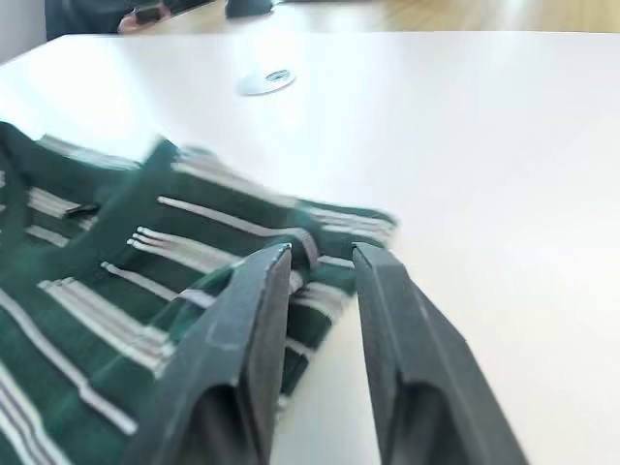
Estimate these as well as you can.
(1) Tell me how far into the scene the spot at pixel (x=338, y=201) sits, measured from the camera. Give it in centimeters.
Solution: 15.8 cm.
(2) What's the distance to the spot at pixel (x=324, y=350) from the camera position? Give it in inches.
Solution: 4.4 in.
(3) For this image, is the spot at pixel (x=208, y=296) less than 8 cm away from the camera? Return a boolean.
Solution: False
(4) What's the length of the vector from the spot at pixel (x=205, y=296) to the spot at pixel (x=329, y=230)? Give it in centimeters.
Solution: 6.4 cm.
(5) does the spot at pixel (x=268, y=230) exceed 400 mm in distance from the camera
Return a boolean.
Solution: False
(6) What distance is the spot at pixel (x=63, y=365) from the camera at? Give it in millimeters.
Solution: 122 mm.
